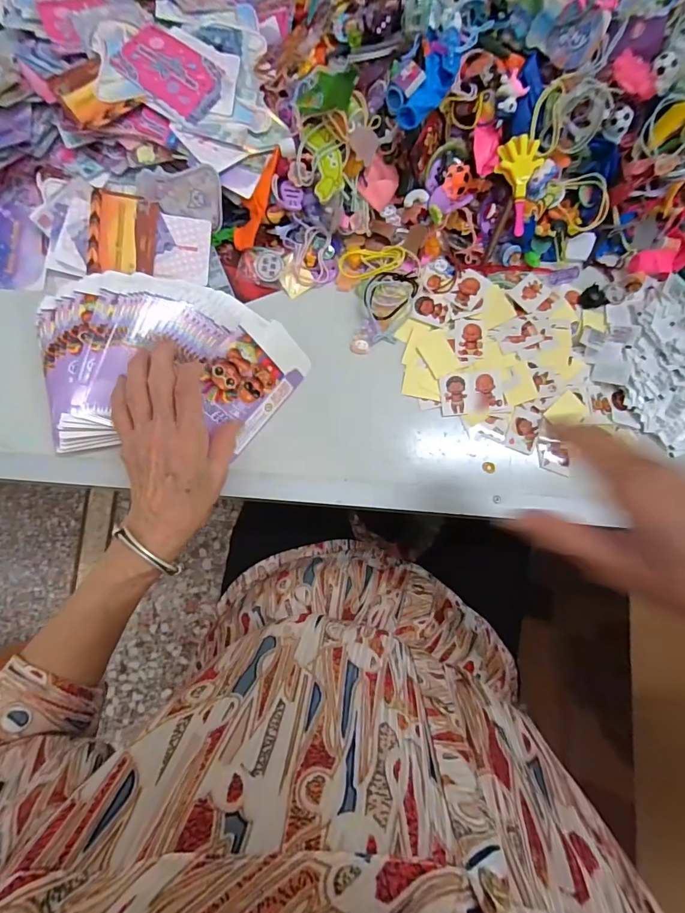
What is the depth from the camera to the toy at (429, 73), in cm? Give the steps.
Edge pixels: (457, 31), (394, 120)
True size parallel to the image plane ≈ 9.7 cm
Size in the image = √((457 - 394)² + (120 - 31)²) = 109 px
Focal length ≈ 420 px
Distance = focal length · true size / size in the image = 420 · 9.7 / 109 = 37.4 cm
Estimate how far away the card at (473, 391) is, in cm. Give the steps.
Edge pixels: (440, 395), (504, 395)
True size parallel to the image plane ≈ 6.4 cm
Size in the image = 504 - 440 = 64 px
Distance = focal length · true size / size in the image = 420 · 6.4 / 64 = 42.0 cm
